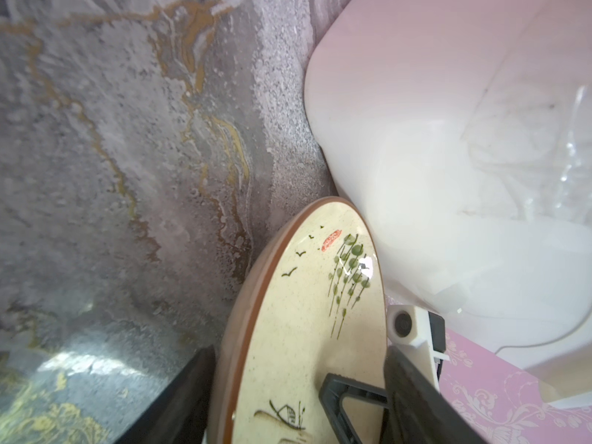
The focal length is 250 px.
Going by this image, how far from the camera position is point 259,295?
84 millimetres

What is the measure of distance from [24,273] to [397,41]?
0.506 feet

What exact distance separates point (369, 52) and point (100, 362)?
0.165m

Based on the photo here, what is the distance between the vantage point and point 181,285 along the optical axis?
115 mm

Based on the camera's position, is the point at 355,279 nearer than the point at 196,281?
No

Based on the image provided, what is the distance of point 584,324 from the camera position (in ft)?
0.399

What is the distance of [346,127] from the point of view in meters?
0.129

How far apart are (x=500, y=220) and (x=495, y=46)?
6.6 centimetres

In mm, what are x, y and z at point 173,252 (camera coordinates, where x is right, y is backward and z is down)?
(-52, -108, 12)

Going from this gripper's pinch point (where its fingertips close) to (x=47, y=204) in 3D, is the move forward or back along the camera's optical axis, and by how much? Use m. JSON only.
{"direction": "back", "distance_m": 0.020}

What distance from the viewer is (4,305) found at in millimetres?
74

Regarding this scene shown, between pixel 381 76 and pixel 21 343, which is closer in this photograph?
pixel 21 343

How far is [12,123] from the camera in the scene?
6.6 centimetres

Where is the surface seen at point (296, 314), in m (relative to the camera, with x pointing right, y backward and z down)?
(0.001, -0.150, 0.051)

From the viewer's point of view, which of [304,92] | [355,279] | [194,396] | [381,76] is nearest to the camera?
[194,396]

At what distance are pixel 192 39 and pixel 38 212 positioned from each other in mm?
74

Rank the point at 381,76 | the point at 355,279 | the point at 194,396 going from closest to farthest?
1. the point at 194,396
2. the point at 381,76
3. the point at 355,279

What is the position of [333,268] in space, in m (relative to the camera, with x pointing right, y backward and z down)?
(0.027, -0.178, 0.031)

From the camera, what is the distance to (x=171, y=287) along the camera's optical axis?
0.111 meters

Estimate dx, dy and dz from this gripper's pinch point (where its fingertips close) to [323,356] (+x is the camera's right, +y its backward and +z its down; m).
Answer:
(0.019, -0.080, 0.038)

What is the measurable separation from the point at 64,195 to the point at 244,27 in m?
0.091

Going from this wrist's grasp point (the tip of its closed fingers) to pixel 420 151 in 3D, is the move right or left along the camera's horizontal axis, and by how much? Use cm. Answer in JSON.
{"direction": "right", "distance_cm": 5.5}

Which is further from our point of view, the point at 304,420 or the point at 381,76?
the point at 304,420

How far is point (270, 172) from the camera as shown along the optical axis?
0.138 meters

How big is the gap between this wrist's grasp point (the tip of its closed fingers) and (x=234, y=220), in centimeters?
6.8

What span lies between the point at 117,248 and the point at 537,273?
0.596ft

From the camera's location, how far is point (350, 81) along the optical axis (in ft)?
0.388
